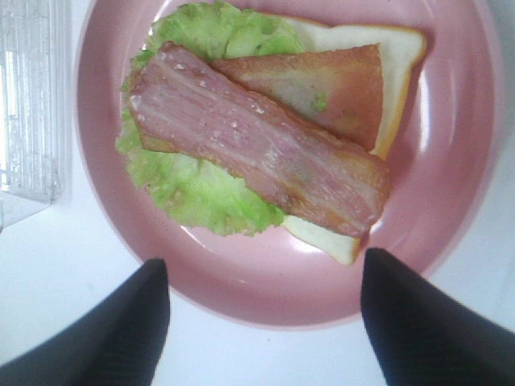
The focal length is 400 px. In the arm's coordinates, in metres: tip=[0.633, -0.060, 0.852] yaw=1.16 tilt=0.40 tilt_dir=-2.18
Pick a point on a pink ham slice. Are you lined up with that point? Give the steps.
Pink ham slice: pixel (188, 110)
Spot straight below the gripper: (312, 207)
Error right in the picture ≈ -0.066 m
Error up in the picture ≈ 0.039 m
Picture right, in the arm's axes = (cos(yaw), sin(yaw)) = (cos(1.16), sin(1.16)) = (0.399, 0.917)
Picture up, in the arm's axes = (-sin(yaw), cos(yaw)) = (-0.917, 0.399)
Move = error right × picture right + error up × picture up = -0.066 × (0.399, 0.917) + 0.039 × (-0.917, 0.399) = (-0.062, -0.045) m
Goal = tip + move = (0.633, -0.060) + (-0.062, -0.045) = (0.571, -0.105) m
Distance to move = √((-0.062)² + (-0.045)²) = 0.077 m
Lined up (within 0.02 m)? 0.077 ≥ 0.02, so no
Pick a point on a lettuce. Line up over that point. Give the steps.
Lettuce: pixel (199, 195)
Spot straight below the gripper: (312, 207)
Error right in the picture ≈ -0.064 m
Error up in the picture ≈ -0.006 m, after correcting for the viewing angle (in raw pixels, the point is above the landing spot)
Picture right, in the arm's axes = (cos(yaw), sin(yaw)) = (cos(1.16), sin(1.16)) = (0.399, 0.917)
Picture up, in the arm's axes = (-sin(yaw), cos(yaw)) = (-0.917, 0.399)
Move = error right × picture right + error up × picture up = -0.064 × (0.399, 0.917) + (-0.006) × (-0.917, 0.399) = (-0.020, -0.061) m
Goal = tip + move = (0.633, -0.060) + (-0.020, -0.061) = (0.613, -0.121) m
Distance to move = √((-0.020)² + (-0.061)²) = 0.064 m
Lined up already (within 0.02 m)? 0.064 ≥ 0.02, so no
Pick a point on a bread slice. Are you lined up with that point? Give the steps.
Bread slice: pixel (403, 44)
Spot straight below the gripper: (312, 207)
Error right in the picture ≈ 0.031 m
Error up in the picture ≈ 0.070 m
Picture right, in the arm's axes = (cos(yaw), sin(yaw)) = (cos(1.16), sin(1.16)) = (0.399, 0.917)
Picture up, in the arm's axes = (-sin(yaw), cos(yaw)) = (-0.917, 0.399)
Move = error right × picture right + error up × picture up = 0.031 × (0.399, 0.917) + 0.070 × (-0.917, 0.399) = (-0.052, 0.056) m
Goal = tip + move = (0.633, -0.060) + (-0.052, 0.056) = (0.581, -0.004) m
Distance to move = √((-0.052)² + 0.056²) = 0.076 m
Lined up (within 0.02 m)? 0.076 ≥ 0.02, so no
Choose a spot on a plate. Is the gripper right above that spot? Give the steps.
Plate: pixel (269, 279)
Spot straight below the gripper: (312, 207)
Error right in the picture ≈ -0.028 m
Error up in the picture ≈ -0.055 m
Picture right, in the arm's axes = (cos(yaw), sin(yaw)) = (cos(1.16), sin(1.16)) = (0.399, 0.917)
Picture up, in the arm's axes = (-sin(yaw), cos(yaw)) = (-0.917, 0.399)
Move = error right × picture right + error up × picture up = -0.028 × (0.399, 0.917) + (-0.055) × (-0.917, 0.399) = (0.039, -0.048) m
Goal = tip + move = (0.633, -0.060) + (0.039, -0.048) = (0.672, -0.108) m
Distance to move = √(0.039² + (-0.048)²) = 0.062 m
Lined up (within 0.02 m)? 0.062 ≥ 0.02, so no
